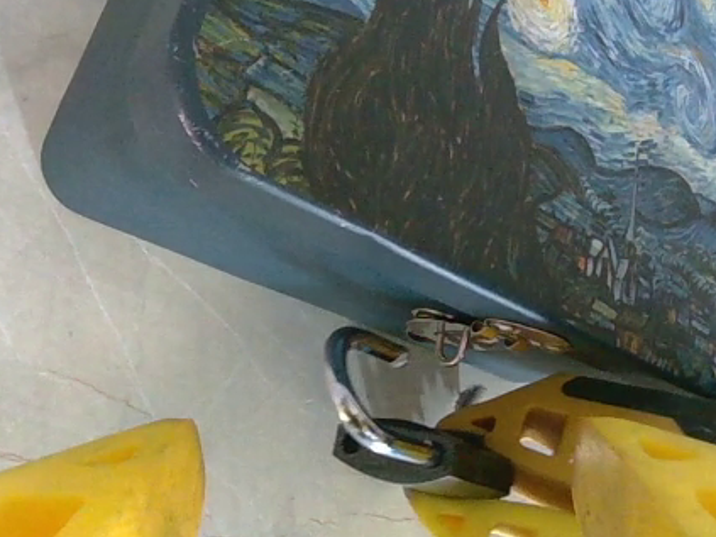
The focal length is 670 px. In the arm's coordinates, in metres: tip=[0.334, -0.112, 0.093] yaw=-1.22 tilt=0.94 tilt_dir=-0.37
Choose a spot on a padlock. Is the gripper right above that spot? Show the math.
Padlock: at (417, 458)
Going straight down, the gripper lands at: (162, 415)
Offset right in the picture ≈ 0.036 m
Offset up in the picture ≈ -0.008 m
Picture right, in the arm's axes = (cos(yaw), sin(yaw)) = (cos(-1.22), sin(-1.22)) = (0.344, -0.939)
Picture up, in the arm's axes = (-sin(yaw), cos(yaw)) = (0.939, 0.344)
Move = offset right · picture right + offset up · picture up = 0.036 · (0.344, -0.939) + (-0.008) · (0.939, 0.344) = (0.005, -0.037) m
Goal = tip + move = (0.334, -0.112) + (0.005, -0.037) = (0.339, -0.149) m
Distance to move = √(0.005² + (-0.037)²) = 0.037 m
Lined up (within 0.02 m)? 0.037 ≥ 0.02, so no
